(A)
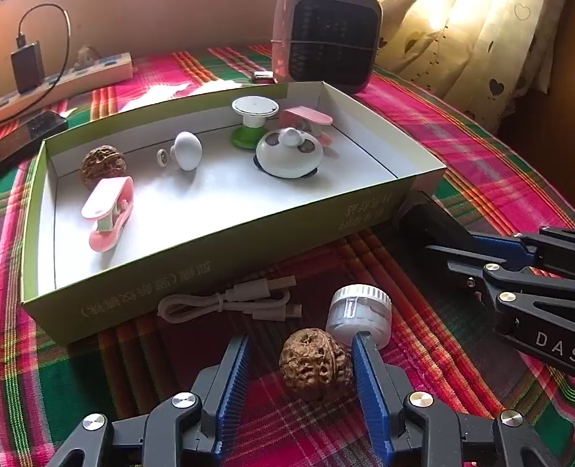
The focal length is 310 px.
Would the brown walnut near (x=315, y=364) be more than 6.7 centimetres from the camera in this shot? yes
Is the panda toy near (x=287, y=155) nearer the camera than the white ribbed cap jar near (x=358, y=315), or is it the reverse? the white ribbed cap jar
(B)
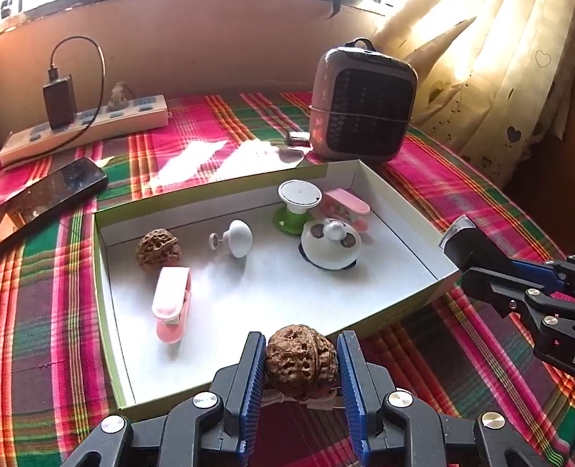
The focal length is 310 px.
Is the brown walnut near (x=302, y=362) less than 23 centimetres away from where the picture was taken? yes
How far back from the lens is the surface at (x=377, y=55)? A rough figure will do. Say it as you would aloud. twenty-eight centimetres
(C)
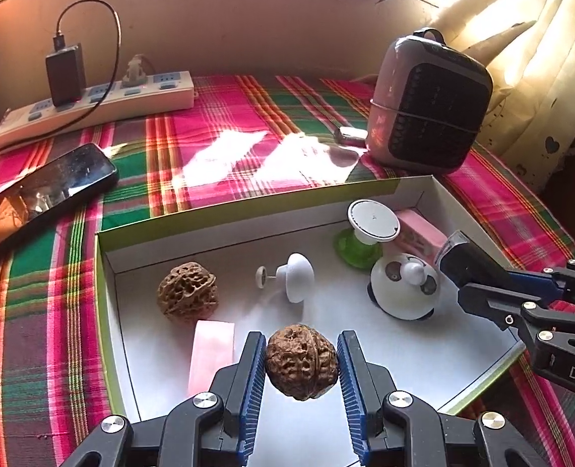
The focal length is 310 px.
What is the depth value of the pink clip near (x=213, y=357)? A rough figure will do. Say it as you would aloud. twelve centimetres
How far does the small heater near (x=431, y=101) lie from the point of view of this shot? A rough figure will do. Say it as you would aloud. twenty-four centimetres
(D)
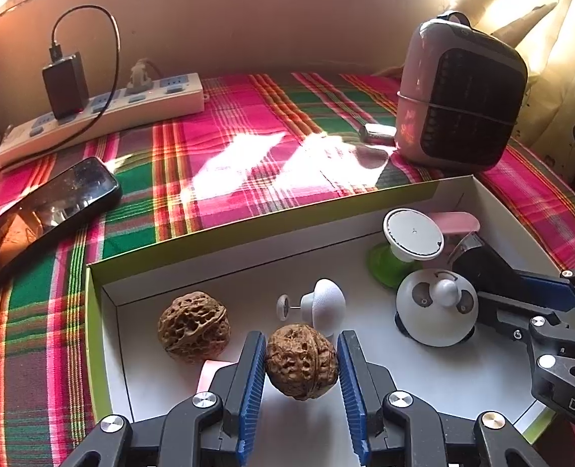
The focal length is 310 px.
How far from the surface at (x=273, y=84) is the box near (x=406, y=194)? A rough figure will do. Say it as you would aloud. twenty-eight centimetres
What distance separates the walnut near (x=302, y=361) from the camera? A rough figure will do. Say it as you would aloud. ten centimetres
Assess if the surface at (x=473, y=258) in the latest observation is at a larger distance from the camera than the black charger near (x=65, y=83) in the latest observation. no
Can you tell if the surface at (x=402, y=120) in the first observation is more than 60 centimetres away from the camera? no
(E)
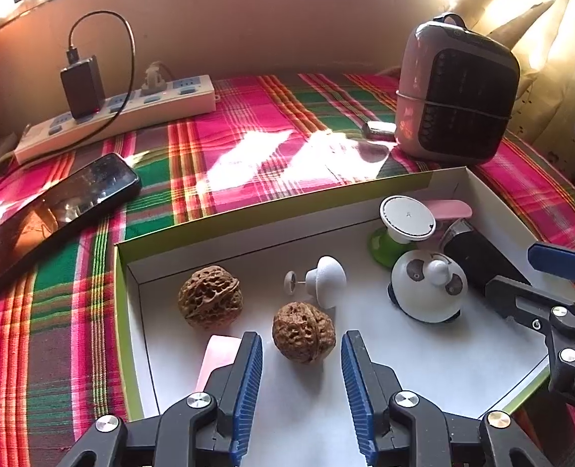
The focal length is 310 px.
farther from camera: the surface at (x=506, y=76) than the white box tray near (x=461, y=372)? yes
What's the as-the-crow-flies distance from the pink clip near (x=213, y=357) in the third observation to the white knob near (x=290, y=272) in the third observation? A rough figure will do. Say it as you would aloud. six centimetres
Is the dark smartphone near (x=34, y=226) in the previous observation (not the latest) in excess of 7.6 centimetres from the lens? yes
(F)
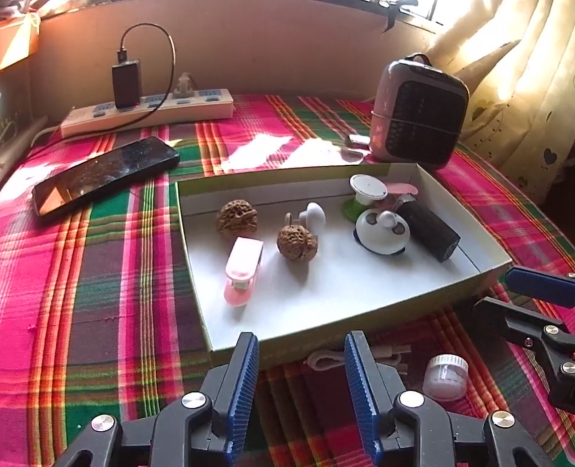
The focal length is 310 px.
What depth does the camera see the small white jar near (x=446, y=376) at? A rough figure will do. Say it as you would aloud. fourteen centimetres
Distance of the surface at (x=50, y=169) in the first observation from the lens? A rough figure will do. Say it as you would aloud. seventeen centimetres
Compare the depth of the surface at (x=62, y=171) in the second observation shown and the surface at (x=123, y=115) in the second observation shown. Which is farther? the surface at (x=123, y=115) in the second observation shown
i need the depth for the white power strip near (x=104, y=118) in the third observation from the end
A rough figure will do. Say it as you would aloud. twenty-six centimetres
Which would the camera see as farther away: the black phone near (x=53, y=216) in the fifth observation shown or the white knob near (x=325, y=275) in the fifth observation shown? the black phone
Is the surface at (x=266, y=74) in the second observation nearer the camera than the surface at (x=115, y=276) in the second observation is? no
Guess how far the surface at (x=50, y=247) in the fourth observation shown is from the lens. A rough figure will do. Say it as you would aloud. seventeen centimetres
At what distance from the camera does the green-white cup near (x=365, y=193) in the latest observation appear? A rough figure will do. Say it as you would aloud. twenty-five centimetres
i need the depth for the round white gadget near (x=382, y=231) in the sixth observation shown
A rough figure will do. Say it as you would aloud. twenty-four centimetres
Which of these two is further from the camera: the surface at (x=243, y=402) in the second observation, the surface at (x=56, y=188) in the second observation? the surface at (x=56, y=188) in the second observation
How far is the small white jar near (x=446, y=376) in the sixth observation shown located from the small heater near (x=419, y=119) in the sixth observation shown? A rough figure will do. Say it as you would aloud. twenty-nine centimetres
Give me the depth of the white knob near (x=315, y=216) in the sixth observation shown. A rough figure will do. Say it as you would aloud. twenty-three centimetres
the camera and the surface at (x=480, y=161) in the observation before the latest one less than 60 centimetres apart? yes
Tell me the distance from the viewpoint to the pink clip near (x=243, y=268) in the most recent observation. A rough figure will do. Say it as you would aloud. eighteen centimetres
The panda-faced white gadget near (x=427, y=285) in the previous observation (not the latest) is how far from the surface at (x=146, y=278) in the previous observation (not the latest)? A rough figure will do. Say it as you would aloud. sixteen centimetres
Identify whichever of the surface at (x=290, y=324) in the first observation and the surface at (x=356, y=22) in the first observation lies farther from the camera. the surface at (x=356, y=22) in the first observation
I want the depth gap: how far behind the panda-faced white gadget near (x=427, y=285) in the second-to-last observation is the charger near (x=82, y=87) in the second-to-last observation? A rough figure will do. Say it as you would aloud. eleven centimetres
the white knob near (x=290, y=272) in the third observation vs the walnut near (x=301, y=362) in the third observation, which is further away the white knob
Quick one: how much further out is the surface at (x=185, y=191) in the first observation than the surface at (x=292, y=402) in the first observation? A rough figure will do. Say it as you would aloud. eight centimetres
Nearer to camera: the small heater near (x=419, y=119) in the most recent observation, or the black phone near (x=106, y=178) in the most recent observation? the black phone
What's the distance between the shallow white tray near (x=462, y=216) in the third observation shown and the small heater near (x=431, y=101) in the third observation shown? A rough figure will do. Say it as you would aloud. eleven centimetres
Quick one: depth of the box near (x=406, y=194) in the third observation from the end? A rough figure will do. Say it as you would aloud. eighteen centimetres
